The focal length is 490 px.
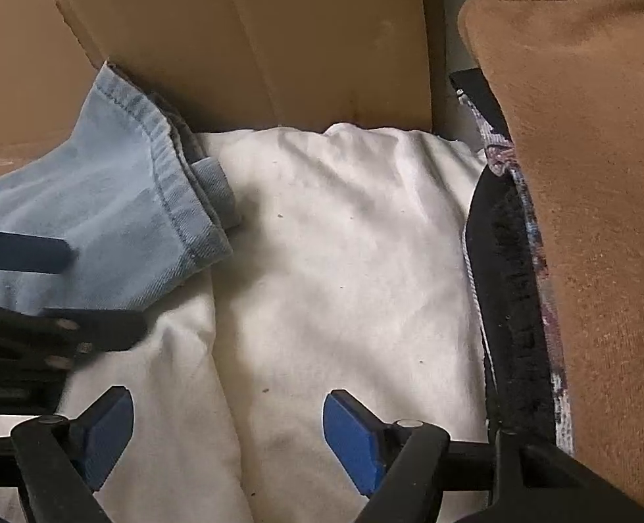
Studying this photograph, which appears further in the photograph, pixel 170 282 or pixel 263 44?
pixel 263 44

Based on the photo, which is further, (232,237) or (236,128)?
(236,128)

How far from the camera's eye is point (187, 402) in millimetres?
184

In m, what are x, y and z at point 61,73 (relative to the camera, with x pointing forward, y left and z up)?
(0.328, 0.198, 0.153)

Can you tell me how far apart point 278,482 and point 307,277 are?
9.7 centimetres

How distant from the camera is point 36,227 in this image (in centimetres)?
28.5

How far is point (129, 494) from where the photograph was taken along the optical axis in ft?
0.519

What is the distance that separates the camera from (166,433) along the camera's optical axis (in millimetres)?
175

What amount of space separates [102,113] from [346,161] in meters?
0.186

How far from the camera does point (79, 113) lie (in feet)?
1.106

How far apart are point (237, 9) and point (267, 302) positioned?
6.86 inches

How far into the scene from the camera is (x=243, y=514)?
0.512 ft

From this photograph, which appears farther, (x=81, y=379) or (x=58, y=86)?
(x=58, y=86)

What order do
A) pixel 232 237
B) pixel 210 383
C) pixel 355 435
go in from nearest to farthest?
1. pixel 355 435
2. pixel 210 383
3. pixel 232 237

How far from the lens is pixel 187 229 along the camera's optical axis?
229mm

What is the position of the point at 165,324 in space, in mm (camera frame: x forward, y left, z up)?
(213, 70, -28)

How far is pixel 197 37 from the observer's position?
0.930 feet

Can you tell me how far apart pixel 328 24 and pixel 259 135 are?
84 millimetres

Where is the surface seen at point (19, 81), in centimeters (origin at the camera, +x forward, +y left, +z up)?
(34.4, 25.2, 16.1)

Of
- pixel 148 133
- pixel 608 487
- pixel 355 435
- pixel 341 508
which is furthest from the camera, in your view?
pixel 148 133

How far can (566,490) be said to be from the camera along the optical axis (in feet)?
0.227

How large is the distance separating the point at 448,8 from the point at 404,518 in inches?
10.73

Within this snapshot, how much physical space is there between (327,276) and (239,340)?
50 millimetres
